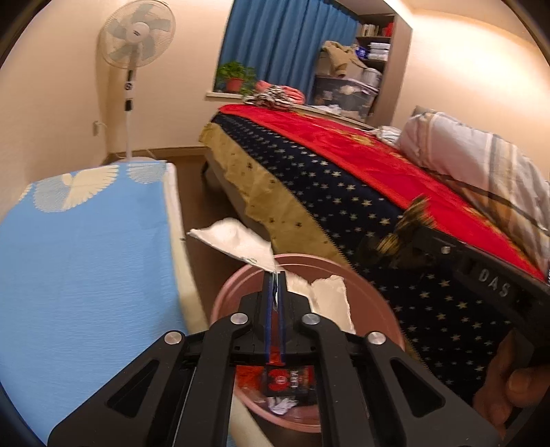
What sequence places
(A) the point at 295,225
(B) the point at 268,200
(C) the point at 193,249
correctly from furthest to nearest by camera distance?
(C) the point at 193,249
(B) the point at 268,200
(A) the point at 295,225

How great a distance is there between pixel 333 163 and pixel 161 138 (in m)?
1.395

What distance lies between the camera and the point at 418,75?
1.733 m

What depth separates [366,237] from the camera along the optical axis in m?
0.295

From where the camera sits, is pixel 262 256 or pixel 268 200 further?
pixel 268 200

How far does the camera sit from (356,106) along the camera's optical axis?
6.368ft

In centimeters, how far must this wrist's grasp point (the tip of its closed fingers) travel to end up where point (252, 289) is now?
16.6

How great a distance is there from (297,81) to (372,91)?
2.891 ft

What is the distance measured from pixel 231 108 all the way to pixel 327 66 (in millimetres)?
1754

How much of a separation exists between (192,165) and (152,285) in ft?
4.308

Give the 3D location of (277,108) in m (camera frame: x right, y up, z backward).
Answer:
(0.012, 0.538, -0.882)

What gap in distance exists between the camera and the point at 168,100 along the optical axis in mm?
1134

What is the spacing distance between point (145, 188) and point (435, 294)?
50.5cm

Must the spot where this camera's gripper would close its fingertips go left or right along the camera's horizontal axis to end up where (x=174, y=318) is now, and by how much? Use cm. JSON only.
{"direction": "left", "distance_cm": 9.7}

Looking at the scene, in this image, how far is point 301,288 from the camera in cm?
13.9

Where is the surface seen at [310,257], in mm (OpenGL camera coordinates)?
(55, -49, -319)

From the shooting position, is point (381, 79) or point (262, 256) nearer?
point (262, 256)

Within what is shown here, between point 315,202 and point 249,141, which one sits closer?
point 315,202

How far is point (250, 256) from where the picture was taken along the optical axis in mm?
141

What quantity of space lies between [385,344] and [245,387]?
0.371 m

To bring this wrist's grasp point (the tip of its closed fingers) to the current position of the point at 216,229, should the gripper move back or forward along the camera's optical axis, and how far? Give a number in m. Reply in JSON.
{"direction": "forward", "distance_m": 0.023}

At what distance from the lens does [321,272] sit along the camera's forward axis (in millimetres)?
325

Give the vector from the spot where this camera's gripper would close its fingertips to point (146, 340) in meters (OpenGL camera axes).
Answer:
(-0.121, -0.075, -0.021)

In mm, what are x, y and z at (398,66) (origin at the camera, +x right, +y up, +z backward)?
(1507, 1934, -1709)

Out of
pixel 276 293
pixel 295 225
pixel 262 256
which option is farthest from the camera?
pixel 295 225

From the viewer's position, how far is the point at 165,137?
1284 millimetres

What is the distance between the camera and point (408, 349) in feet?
0.718
